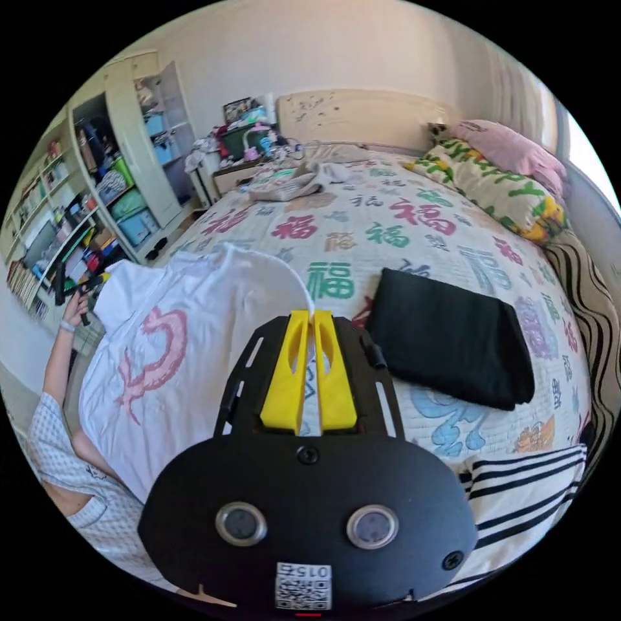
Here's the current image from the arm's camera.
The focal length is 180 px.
Tell me how far into the scene the big bed @ 453,213 sits, measured from the camera. Answer: About 423 millimeters
How much more depth does the surface at 388,246 have than the folded black cloth @ 453,342? Answer: About 142 millimeters
Does the camera see the surface at 389,427 from a shorter distance than the surface at 460,389? Yes or no? Answer: Yes
Say the depth of the surface at 425,246. Answer: About 332 millimeters
How much distance separates the camera from the surface at 411,339? Answer: About 209 millimeters
Where along the depth axis is the surface at 179,401, counting from the camera? Answer: About 225 millimeters
Please determine how far apart the big bed @ 453,213 and the folded black cloth @ 453,342 are. Answer: About 503 millimeters
